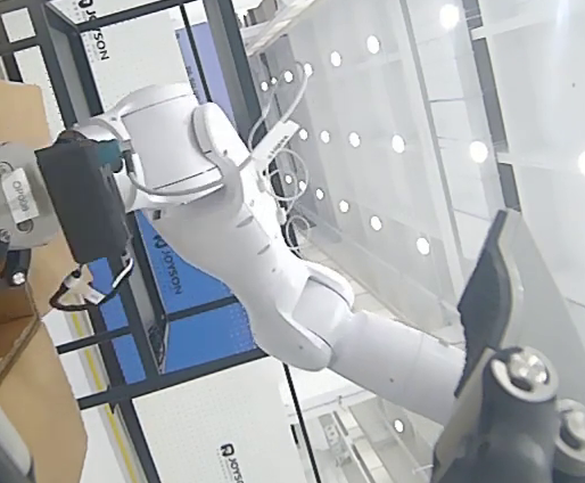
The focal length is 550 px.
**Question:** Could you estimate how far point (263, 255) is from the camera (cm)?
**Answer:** 52 cm

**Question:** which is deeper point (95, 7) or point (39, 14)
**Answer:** point (95, 7)

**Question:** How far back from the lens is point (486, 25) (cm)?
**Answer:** 487 cm

